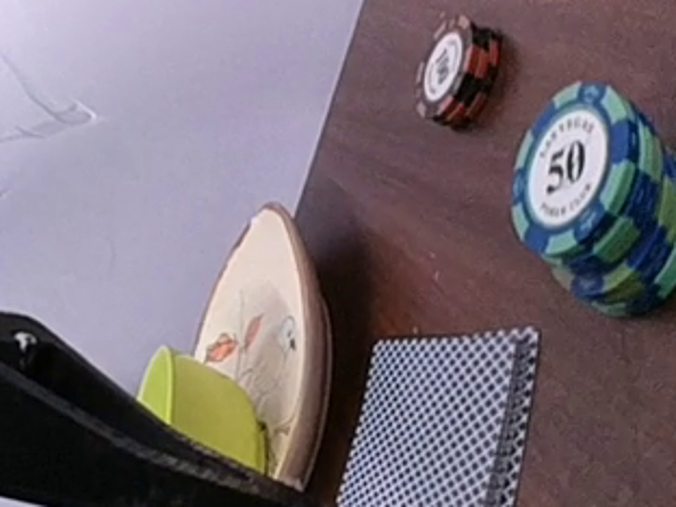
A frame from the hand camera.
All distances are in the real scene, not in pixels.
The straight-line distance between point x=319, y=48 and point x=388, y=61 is 0.126 m.
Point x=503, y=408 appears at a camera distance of 0.188 m.
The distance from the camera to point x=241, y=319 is 0.403 m.
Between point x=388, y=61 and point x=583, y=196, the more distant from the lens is point x=388, y=61.
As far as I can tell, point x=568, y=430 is 0.168 m from the camera.
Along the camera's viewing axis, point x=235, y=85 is 0.445 m out.
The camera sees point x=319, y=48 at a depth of 0.452 m.
